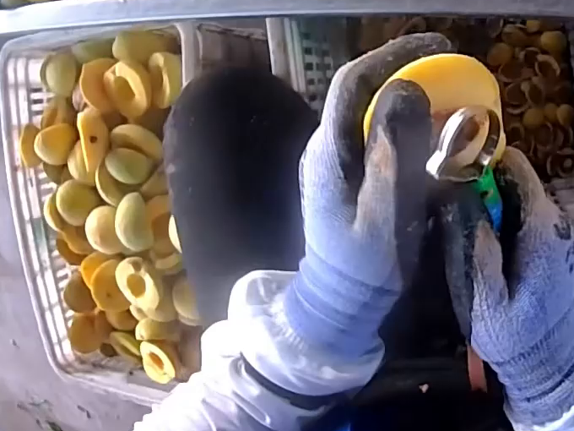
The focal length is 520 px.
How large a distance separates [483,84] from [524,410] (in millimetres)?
178

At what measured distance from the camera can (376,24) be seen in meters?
0.703

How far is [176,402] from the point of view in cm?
30.8

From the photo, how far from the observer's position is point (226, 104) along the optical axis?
45.1 cm

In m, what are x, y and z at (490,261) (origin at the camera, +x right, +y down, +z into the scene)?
(0.087, 0.022, 0.213)

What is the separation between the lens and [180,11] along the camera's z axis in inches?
13.34

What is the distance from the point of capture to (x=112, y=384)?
2.407ft

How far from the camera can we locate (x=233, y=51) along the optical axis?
658mm

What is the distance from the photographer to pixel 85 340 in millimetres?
793

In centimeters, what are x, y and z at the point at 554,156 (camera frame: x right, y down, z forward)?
(36.8, -7.3, 64.7)

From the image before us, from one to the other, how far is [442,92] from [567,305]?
0.122 metres

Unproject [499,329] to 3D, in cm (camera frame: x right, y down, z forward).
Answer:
(9.7, 5.7, 22.7)

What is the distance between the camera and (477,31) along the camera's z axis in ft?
2.119

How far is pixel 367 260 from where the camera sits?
0.223 metres
